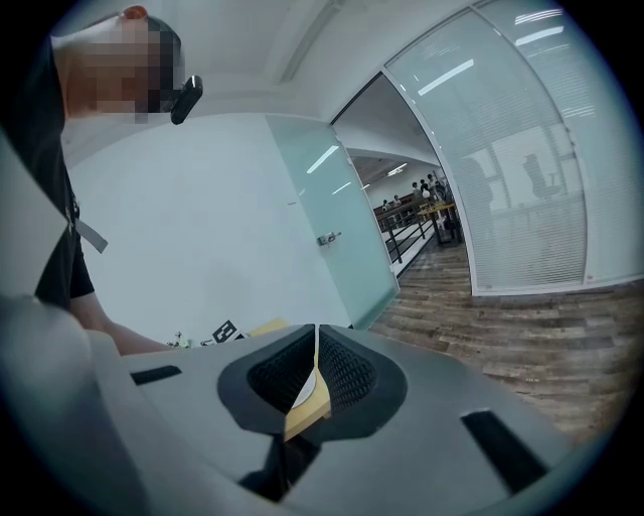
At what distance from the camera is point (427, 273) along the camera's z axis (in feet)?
6.300

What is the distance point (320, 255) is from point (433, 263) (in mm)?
1942

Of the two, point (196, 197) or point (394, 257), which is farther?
point (394, 257)

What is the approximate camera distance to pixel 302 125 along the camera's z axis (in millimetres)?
1383

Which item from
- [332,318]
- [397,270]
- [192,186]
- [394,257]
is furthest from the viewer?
[394,257]

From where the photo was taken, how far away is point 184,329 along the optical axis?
2.423ft

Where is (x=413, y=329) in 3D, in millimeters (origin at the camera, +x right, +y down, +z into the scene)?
(834, 672, 1159)

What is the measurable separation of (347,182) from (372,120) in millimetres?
2229

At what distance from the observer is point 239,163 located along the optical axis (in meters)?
1.062

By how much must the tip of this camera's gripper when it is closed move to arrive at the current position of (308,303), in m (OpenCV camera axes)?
(-0.085, 0.356, 1.103)

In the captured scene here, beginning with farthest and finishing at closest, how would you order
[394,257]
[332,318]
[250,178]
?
[394,257], [332,318], [250,178]

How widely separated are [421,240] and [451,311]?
248.1cm

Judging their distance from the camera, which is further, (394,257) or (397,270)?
(394,257)

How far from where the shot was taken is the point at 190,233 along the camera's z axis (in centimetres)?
85.4

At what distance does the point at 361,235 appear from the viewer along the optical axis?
1.577 m

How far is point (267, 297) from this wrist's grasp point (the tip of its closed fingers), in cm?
105.9

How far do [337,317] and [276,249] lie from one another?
0.816m

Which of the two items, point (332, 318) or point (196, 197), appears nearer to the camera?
point (196, 197)

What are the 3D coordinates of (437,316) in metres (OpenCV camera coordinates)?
(1.076, 0.578, 1.136)

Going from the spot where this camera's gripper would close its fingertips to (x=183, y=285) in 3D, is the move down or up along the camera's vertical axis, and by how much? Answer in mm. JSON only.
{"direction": "down", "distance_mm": 156}

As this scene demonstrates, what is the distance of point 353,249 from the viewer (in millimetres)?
1495

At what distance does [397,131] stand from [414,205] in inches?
66.02

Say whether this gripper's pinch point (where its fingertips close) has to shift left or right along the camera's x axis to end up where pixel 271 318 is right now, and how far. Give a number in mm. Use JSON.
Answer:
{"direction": "left", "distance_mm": 350}

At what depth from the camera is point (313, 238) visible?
1317 millimetres

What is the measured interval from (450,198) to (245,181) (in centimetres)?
299.8

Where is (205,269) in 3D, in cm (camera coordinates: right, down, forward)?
(-76.3, 10.6, 88.2)

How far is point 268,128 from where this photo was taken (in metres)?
1.204
